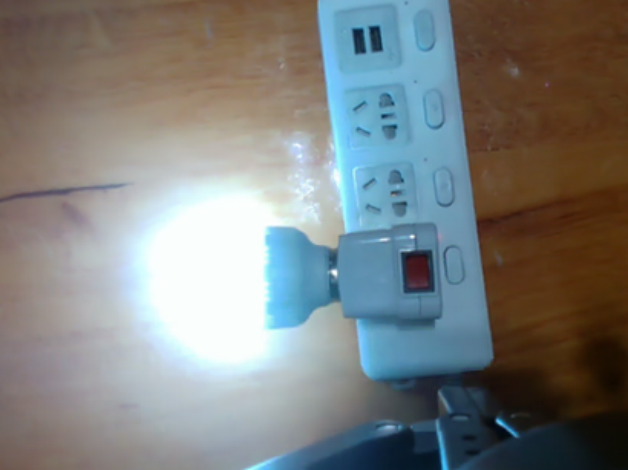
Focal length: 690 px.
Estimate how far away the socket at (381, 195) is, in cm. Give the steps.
True span ≈ 3.1 cm
Opposite edges: (357, 198), (415, 192)
Span in pixels = √((415 − 357)² + (198 − 192)²) = 58 px
Depth = focal length × true span ÷ span in pixels = 690 × 3.1 ÷ 58 = 36.9 cm
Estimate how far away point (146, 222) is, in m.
0.404
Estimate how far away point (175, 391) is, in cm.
40.1
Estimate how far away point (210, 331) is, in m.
0.402
